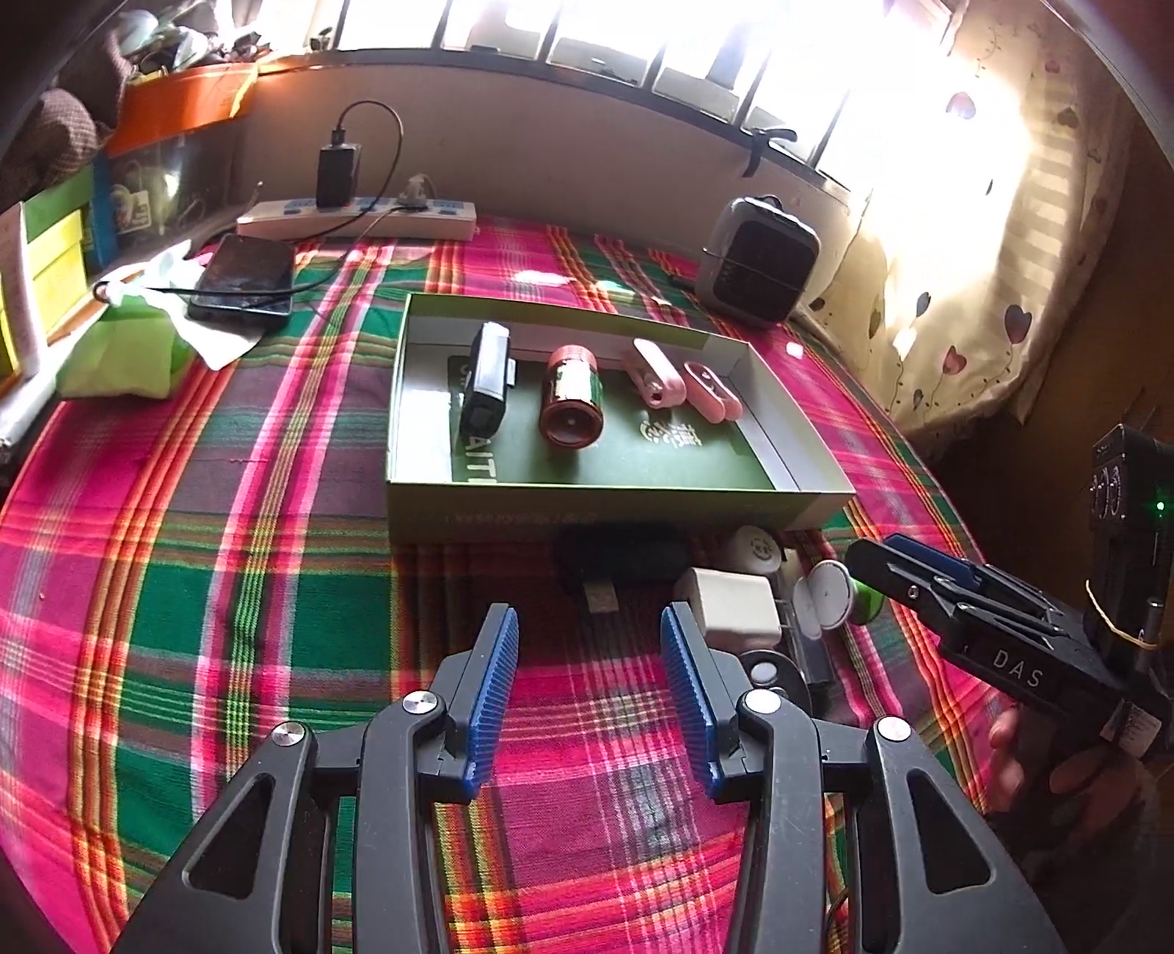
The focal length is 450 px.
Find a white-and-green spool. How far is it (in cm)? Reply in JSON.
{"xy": [837, 595], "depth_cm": 18.6}
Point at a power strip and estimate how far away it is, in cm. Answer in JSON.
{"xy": [381, 224], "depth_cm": 34.6}
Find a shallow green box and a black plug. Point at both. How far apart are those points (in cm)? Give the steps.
Shallow green box: at (617, 500), depth ≈ 17.3 cm
Black plug: at (624, 558), depth ≈ 17.8 cm
Offset in the image plane ≈ 2.4 cm
Depth offset = 17.8 - 17.3 = 0.5 cm
Total distance = √(offset in the image plane² + depth offset²) = √(2.4² + 0.5²) = 2.5 cm
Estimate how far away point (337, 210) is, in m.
0.33
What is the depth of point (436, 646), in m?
0.15
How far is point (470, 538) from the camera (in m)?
0.17
